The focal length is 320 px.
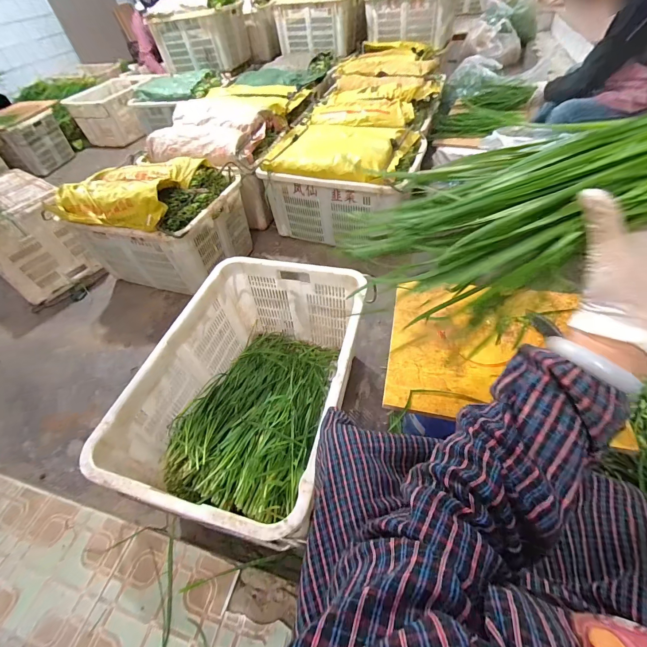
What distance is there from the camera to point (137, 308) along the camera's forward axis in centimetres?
138.7

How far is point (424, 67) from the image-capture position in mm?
2050

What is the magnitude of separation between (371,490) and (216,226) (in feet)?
3.824

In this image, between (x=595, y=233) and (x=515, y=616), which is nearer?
(x=515, y=616)

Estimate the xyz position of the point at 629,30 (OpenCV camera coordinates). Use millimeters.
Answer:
(1303, -1245, 1366)

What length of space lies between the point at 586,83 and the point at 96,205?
2270mm

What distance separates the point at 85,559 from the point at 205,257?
993 mm

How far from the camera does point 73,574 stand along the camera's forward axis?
2.163 feet

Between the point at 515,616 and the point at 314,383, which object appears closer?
the point at 515,616

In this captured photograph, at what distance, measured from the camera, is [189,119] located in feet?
5.539

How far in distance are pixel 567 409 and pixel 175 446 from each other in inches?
31.89

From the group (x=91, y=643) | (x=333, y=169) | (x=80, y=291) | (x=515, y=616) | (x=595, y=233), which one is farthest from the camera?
(x=80, y=291)

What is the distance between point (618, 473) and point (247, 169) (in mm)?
1617

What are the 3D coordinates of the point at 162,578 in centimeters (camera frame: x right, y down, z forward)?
(-31.9, 50.5, 63.7)

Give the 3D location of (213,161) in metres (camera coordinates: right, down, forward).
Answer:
(-0.483, -0.711, 1.413)

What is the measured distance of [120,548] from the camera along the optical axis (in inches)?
26.51

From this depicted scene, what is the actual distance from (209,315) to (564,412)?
899 mm

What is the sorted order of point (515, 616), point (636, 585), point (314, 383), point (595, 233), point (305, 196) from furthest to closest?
point (305, 196) → point (314, 383) → point (636, 585) → point (595, 233) → point (515, 616)

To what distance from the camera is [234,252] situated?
1.485 m

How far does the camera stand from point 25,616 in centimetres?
62.1

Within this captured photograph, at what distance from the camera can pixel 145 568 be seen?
2.127ft

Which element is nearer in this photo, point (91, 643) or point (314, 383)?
point (91, 643)

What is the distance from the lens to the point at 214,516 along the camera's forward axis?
21.57 inches
